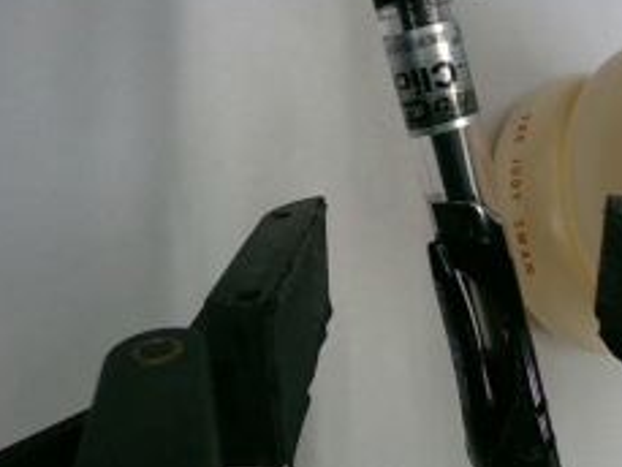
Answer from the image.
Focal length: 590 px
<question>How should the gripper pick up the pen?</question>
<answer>Close the jaws gently around the middle of its barrel so it doesn't roll or slip.</answer>
<question>So which is further, point (137,118) or point (289,297)?</question>
<answer>Point (137,118)</answer>
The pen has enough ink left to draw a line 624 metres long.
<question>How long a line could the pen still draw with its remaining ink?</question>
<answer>It could still draw a line 624 metres long.</answer>
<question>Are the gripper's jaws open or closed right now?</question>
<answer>They are open.</answer>
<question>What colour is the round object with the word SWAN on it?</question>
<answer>It is a pale cream colour.</answer>
<question>Which of these two is further from the camera: point (175,435), the pen at pixel (479,327)?</question>
<answer>The pen at pixel (479,327)</answer>
